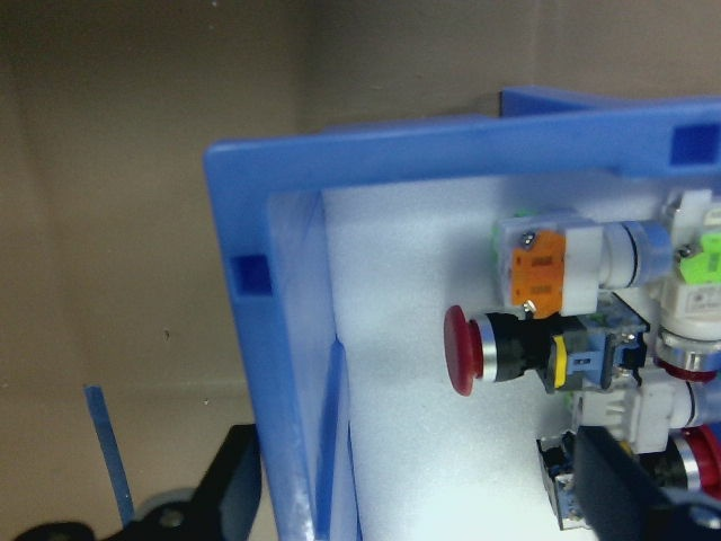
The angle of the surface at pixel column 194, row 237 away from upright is 90°.
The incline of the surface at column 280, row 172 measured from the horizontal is 1°.
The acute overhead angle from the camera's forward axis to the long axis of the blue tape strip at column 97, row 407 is 7°.
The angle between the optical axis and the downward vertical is 20°.
